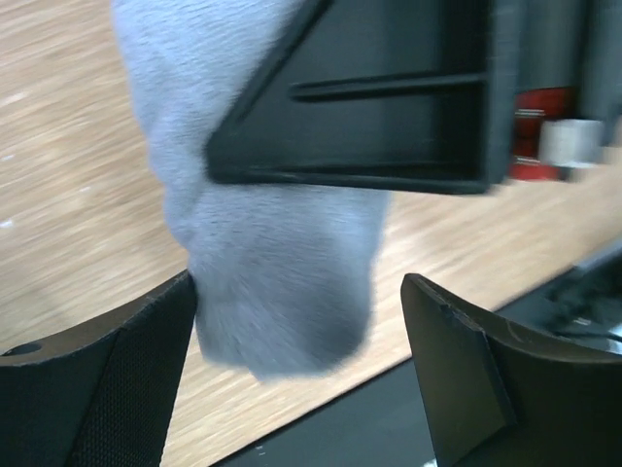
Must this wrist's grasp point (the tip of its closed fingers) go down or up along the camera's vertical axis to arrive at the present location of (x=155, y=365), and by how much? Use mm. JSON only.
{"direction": "down", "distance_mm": 18}

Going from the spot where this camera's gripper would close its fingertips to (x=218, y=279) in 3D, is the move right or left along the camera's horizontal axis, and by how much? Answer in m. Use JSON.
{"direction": "left", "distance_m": 0.028}

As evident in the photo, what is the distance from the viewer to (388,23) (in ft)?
0.296

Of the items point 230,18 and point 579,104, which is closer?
point 579,104

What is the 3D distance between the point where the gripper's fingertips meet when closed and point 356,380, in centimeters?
25.0

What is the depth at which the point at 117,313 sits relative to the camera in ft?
0.329

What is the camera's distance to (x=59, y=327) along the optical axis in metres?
0.313

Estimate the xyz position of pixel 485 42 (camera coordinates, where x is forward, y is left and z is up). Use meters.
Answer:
(0.079, -0.036, 0.040)

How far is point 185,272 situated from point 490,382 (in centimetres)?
10.5

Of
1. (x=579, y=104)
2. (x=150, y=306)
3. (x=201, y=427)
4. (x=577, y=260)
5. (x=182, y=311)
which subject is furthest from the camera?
(x=577, y=260)

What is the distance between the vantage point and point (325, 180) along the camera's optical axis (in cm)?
10.6

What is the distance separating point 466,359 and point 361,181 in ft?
0.169

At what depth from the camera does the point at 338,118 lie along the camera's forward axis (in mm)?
101

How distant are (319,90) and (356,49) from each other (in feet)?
0.045

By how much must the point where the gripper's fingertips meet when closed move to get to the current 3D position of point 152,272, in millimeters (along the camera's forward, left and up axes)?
(174, 133, -13)

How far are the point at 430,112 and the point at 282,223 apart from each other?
0.053m

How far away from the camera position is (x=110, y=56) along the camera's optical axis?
30.6 cm

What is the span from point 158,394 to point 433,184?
95mm

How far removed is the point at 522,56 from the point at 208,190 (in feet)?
0.296

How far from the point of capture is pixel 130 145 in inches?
12.33

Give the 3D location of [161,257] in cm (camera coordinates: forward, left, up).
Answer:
(32.4, 12.8, -1.8)

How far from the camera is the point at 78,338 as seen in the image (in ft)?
0.274

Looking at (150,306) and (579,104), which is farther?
(150,306)

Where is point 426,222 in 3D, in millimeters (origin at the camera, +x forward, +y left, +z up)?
(364, -109, 13)

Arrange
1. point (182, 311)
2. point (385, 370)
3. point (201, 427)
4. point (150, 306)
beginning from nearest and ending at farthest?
1. point (150, 306)
2. point (182, 311)
3. point (201, 427)
4. point (385, 370)

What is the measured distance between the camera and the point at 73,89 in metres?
0.303

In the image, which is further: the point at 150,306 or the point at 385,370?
the point at 385,370
